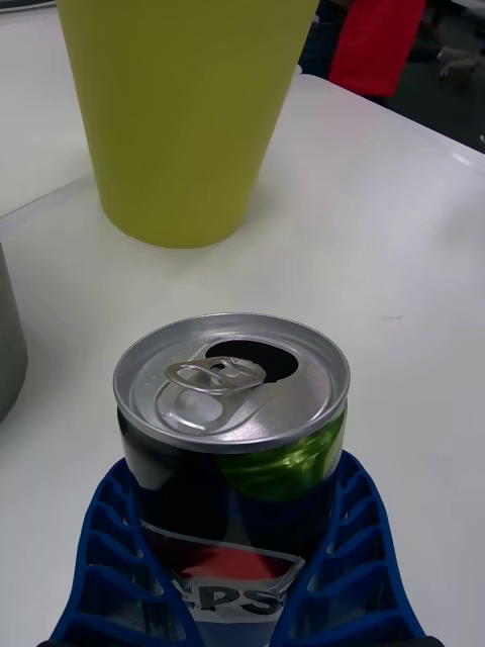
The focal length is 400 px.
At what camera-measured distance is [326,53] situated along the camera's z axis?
2.629ft

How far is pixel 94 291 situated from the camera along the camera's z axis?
34.8 centimetres

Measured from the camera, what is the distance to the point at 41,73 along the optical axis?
0.558 m

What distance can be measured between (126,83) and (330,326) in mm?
252

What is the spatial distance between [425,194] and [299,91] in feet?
0.993

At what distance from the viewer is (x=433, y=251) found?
468mm

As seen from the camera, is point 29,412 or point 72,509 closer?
point 72,509

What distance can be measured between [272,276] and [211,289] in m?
0.065

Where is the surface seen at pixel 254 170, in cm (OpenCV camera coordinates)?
(1.2, -14.4, 36.8)

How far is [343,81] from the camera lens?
0.815 metres

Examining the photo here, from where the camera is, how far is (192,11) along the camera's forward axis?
22.3 centimetres

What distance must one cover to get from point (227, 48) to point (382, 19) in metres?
0.707

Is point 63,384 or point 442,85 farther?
point 442,85

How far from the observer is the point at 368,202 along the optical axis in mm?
505

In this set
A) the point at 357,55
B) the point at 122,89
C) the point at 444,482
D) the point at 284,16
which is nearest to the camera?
the point at 284,16

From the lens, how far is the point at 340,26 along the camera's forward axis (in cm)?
77.6

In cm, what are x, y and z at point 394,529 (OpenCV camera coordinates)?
(10.6, 14.0, 27.1)
